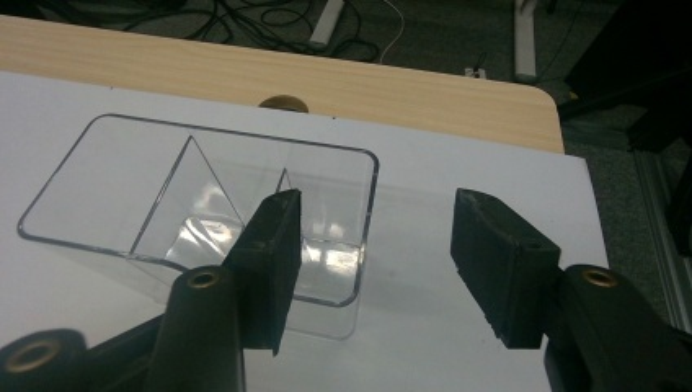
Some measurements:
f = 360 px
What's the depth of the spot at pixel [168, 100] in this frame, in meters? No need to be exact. 0.30
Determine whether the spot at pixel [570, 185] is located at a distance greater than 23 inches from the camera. No
